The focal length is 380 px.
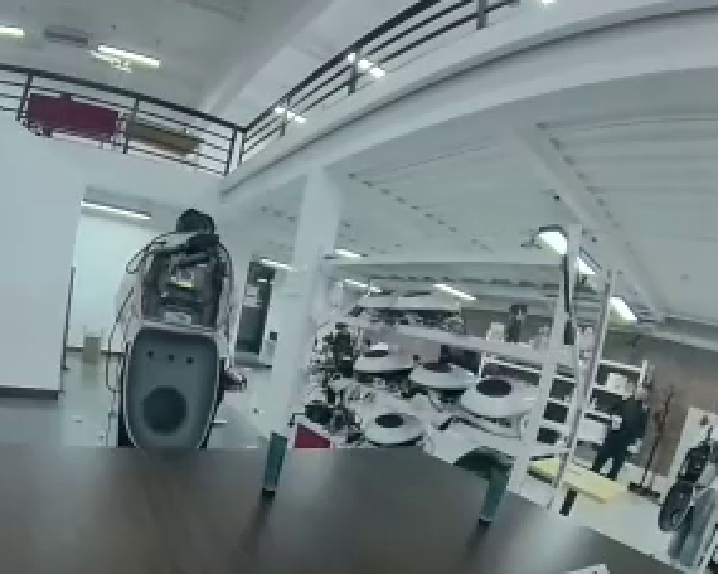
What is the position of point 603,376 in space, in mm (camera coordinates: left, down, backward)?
(-3764, 1149, -5457)

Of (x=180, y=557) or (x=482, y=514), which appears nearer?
(x=180, y=557)

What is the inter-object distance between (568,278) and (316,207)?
212.4cm

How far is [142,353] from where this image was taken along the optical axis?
109.0 centimetres

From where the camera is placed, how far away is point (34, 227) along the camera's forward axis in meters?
2.581

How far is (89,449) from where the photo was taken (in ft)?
1.691

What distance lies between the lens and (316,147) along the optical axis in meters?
3.351

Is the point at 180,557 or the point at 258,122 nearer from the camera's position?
the point at 180,557

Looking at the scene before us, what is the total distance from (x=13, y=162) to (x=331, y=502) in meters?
3.683

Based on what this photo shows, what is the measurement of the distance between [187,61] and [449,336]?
7.509 meters

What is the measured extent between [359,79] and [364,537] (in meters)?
3.751

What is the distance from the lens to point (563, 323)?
5.112 feet

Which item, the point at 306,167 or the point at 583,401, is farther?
the point at 306,167

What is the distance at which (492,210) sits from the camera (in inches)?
158.76

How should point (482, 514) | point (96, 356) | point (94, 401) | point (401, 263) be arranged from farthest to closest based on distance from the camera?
point (96, 356), point (94, 401), point (401, 263), point (482, 514)

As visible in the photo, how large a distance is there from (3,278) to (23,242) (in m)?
0.347

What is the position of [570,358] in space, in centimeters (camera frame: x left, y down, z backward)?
(-100.5, 29.0, -173.7)

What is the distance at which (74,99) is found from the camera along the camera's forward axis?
165.08 inches

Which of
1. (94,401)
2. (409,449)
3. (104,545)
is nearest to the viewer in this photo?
(104,545)

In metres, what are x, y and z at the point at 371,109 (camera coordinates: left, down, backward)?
(-0.116, -1.267, -2.781)

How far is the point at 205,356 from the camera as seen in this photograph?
47.50 inches

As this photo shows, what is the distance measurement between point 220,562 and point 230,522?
96 millimetres

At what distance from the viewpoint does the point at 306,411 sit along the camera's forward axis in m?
2.886
